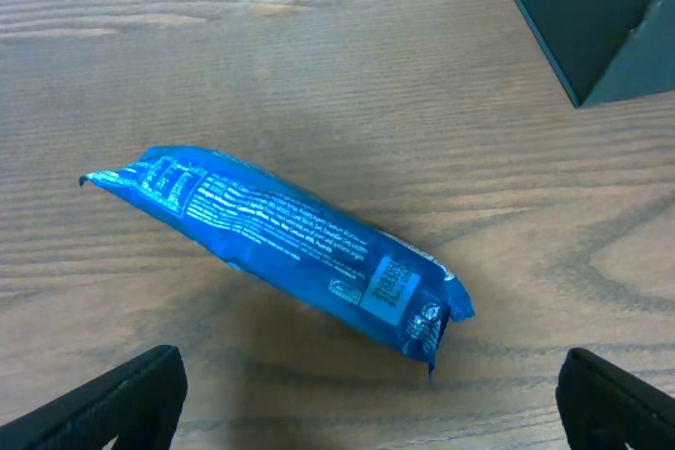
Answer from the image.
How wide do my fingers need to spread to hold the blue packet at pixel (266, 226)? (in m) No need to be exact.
0.04
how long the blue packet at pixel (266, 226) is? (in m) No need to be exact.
0.15
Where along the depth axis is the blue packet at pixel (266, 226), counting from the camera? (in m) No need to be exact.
0.18
